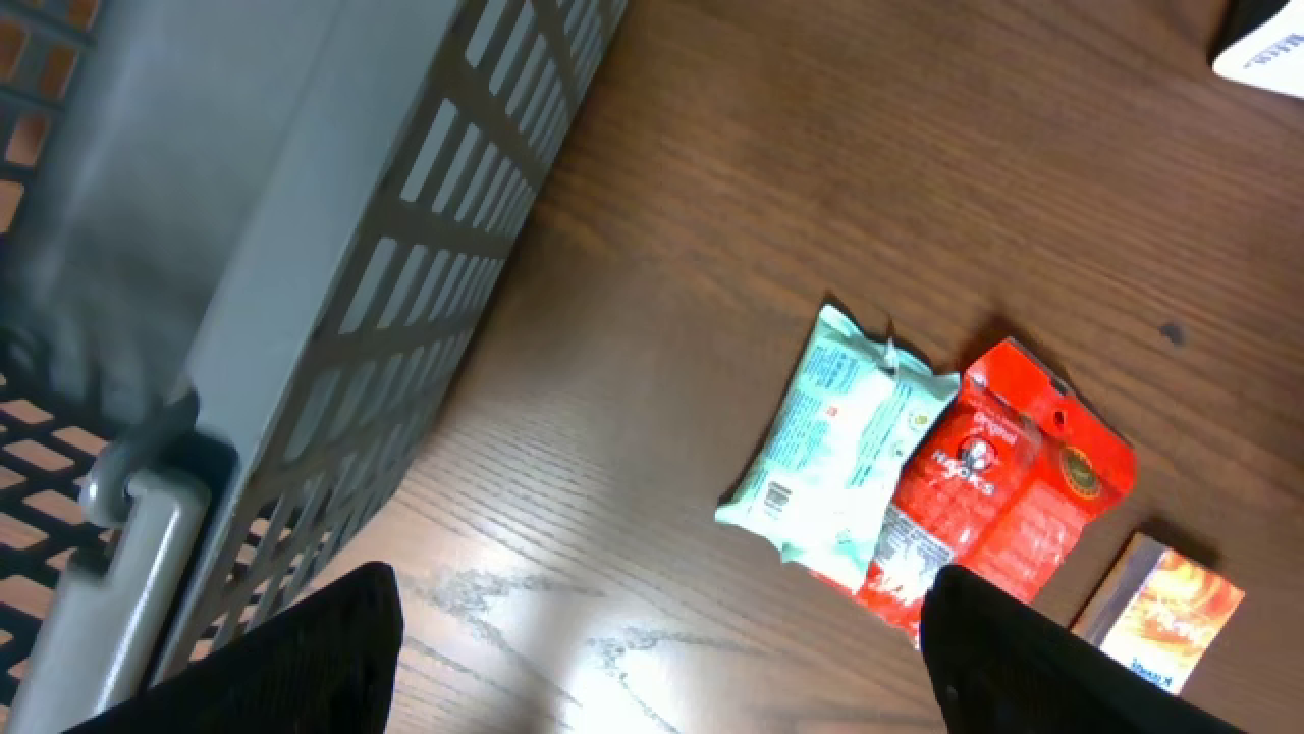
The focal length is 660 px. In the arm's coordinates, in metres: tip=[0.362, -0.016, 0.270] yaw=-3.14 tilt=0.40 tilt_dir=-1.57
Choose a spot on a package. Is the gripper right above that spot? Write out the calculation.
Package: at (866, 398)
Spot straight below the gripper: (654, 399)
Offset right in the image: about 0.110 m
Offset up in the image: about 0.004 m
Image right, in the arm's axes = (cos(yaw), sin(yaw)) = (cos(-3.14), sin(-3.14)) = (-1.000, -0.002)
Image up, in the arm's axes = (-sin(yaw), cos(yaw)) = (0.002, -1.000)
Move = offset right * image right + offset up * image up = 0.110 * (-1.000, -0.002) + 0.004 * (0.002, -1.000) = (-0.110, -0.004) m
Target = tip + move = (0.362, -0.016) + (-0.110, -0.004) = (0.252, -0.020) m
Distance to move = sqrt((-0.110)^2 + (-0.004)^2) = 0.110 m
Lined up (within 0.02 m)? 0.110 >= 0.02, so no
